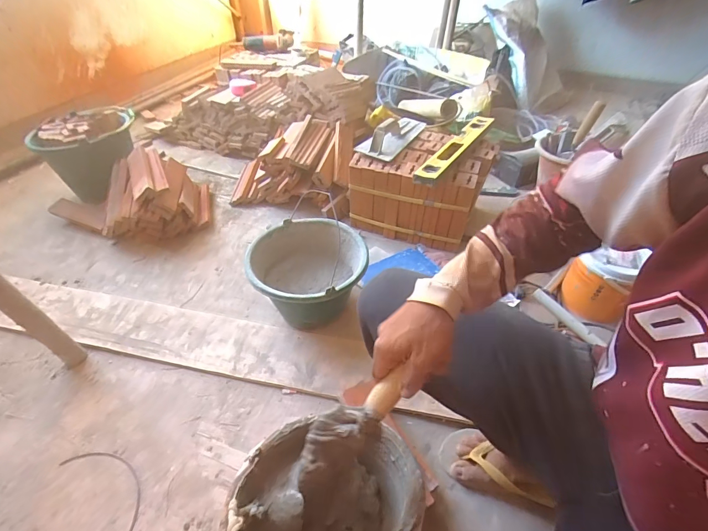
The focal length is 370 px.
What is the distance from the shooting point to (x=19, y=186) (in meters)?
1.338

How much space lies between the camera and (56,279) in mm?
1018

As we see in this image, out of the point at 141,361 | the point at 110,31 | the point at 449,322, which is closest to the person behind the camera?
the point at 449,322

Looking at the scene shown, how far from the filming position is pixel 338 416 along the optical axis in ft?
1.574

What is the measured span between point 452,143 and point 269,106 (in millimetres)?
719

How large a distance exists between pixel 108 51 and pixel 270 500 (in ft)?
7.164

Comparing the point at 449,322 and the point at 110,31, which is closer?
the point at 449,322

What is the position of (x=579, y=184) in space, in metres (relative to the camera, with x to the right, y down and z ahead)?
(0.197, -0.071, 0.323)

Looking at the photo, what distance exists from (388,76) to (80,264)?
143.7 cm

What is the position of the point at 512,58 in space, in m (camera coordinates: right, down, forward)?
(0.726, -0.945, 1.693)

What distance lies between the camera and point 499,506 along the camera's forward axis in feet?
2.054

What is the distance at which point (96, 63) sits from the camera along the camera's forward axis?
5.892 feet

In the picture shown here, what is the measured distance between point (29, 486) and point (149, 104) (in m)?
1.754

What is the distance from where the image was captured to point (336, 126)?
4.172 feet

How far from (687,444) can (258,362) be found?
2.422ft

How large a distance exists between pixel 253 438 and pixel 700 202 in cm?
73.9

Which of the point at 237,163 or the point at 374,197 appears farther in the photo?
the point at 237,163

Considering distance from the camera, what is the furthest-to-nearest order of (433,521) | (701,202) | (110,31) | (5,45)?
(110,31) > (5,45) > (433,521) > (701,202)

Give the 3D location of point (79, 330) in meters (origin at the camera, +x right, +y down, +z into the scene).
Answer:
(-0.657, 0.154, 0.887)

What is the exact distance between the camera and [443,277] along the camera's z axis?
1.281 feet

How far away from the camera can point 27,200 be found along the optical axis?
126.1cm

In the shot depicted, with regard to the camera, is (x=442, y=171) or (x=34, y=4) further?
(x=34, y=4)

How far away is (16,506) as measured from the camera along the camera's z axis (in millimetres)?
634
